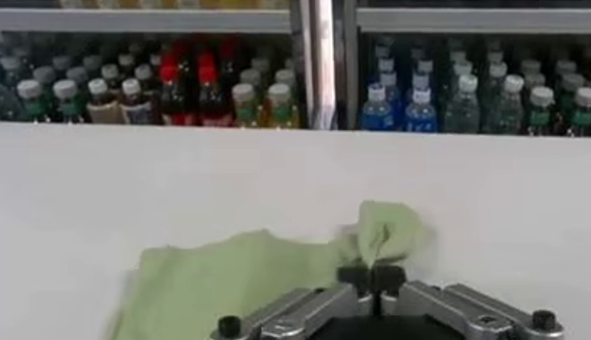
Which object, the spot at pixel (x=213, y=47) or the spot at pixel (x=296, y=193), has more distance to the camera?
the spot at pixel (x=213, y=47)
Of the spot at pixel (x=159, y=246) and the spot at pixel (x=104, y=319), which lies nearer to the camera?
the spot at pixel (x=104, y=319)
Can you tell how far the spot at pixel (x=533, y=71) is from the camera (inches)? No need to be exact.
35 in
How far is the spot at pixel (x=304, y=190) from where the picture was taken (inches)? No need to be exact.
11 in
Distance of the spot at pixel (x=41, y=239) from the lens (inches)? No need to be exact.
10 in
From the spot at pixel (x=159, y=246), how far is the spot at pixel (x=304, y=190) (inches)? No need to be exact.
3 in
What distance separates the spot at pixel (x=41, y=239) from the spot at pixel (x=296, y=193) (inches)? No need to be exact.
5 in
